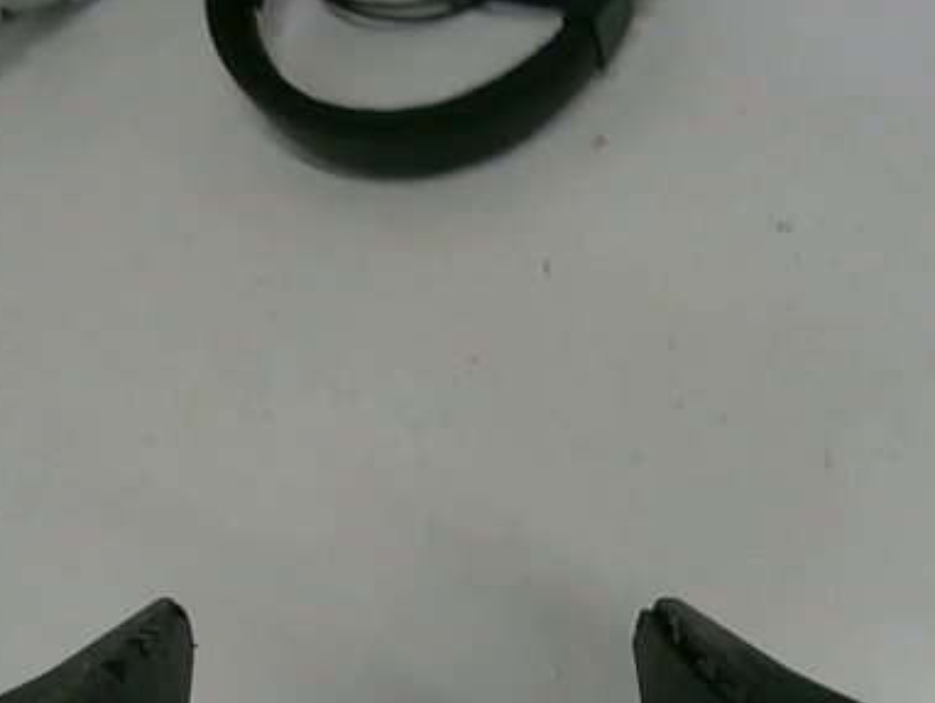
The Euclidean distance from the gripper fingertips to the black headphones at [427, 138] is 21 cm.
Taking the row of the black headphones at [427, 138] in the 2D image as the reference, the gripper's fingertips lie below it.
